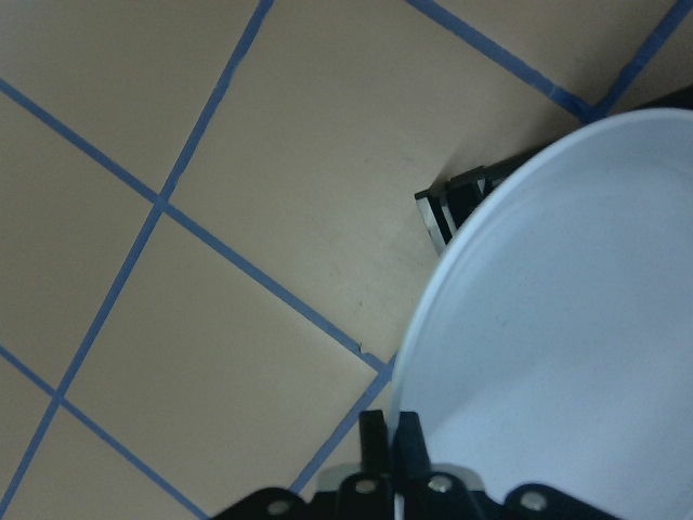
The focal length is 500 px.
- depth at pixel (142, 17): 392mm.
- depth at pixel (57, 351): 480mm.
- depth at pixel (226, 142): 394mm.
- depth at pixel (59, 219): 450mm.
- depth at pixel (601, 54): 318mm.
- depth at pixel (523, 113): 337mm.
